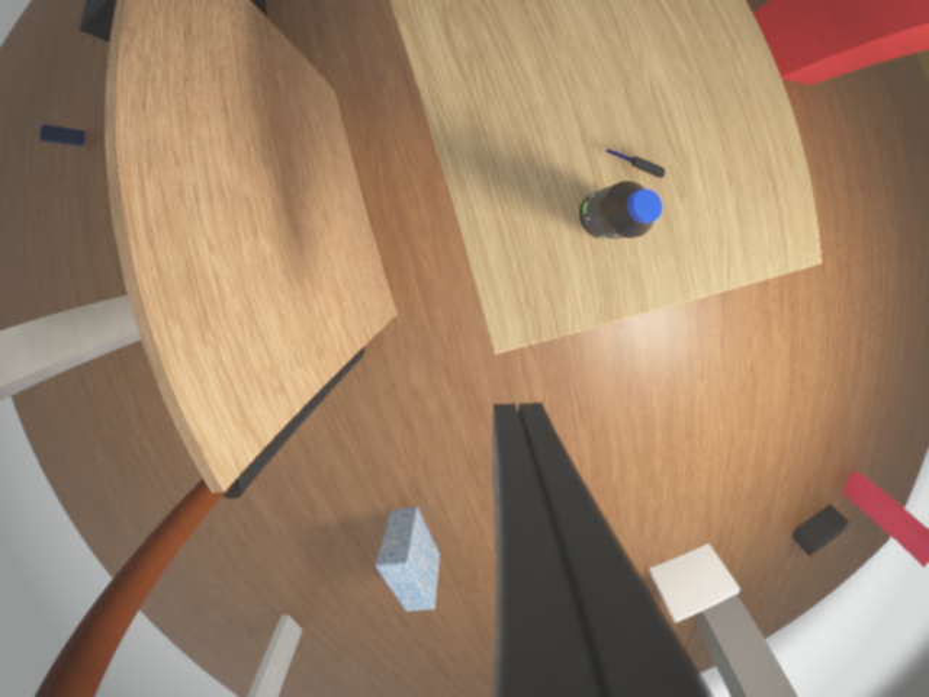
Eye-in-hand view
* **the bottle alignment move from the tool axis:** Right: 0.129 m and up: 0.071 m
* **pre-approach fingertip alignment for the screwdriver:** Right: 0.196 m and up: 0.138 m
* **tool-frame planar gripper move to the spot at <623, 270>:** Right: 0.178 m and up: 0.006 m
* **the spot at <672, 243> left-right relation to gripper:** Right
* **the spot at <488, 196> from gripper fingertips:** 0.360 m
